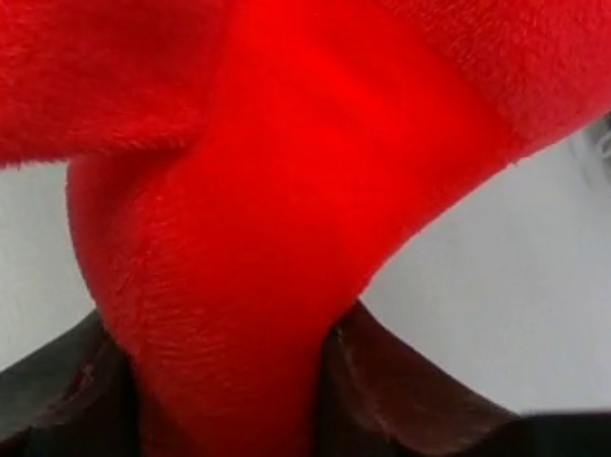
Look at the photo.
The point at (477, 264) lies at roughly 38.4cm from the camera.
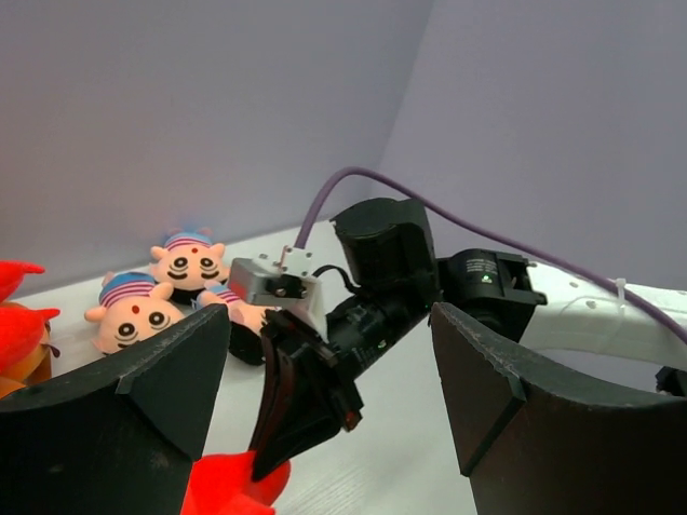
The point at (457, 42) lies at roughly 85.2cm from the camera.
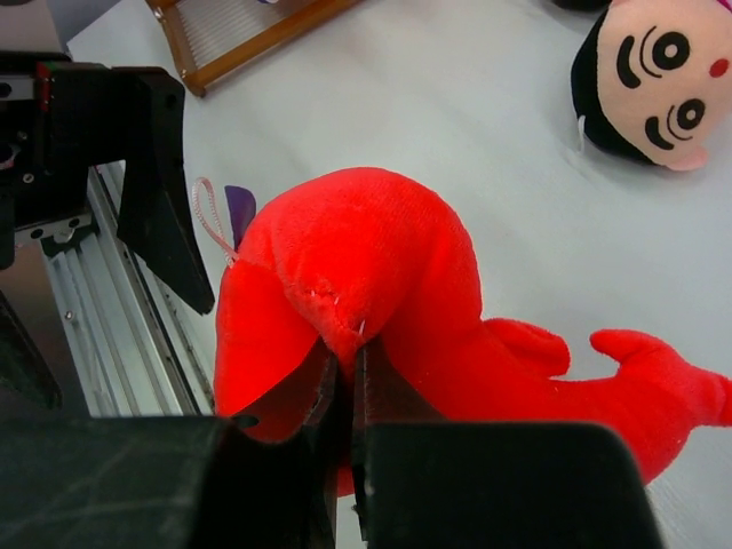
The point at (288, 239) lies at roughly 13.6cm from the camera.
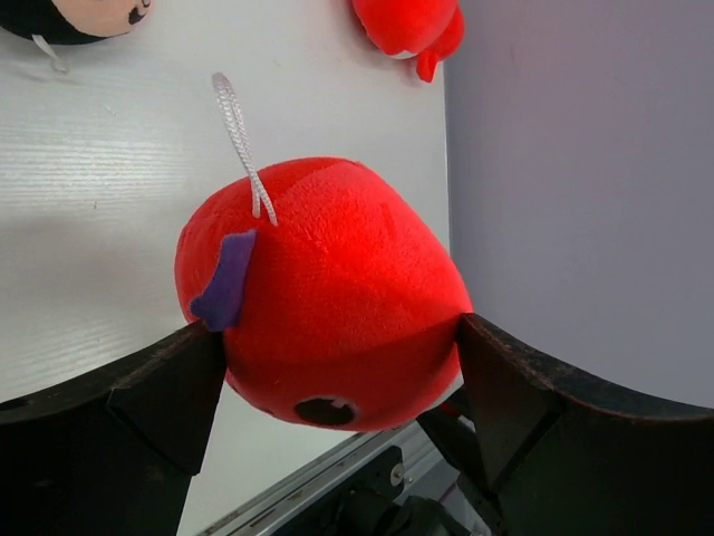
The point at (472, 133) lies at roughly 63.4cm from the camera.
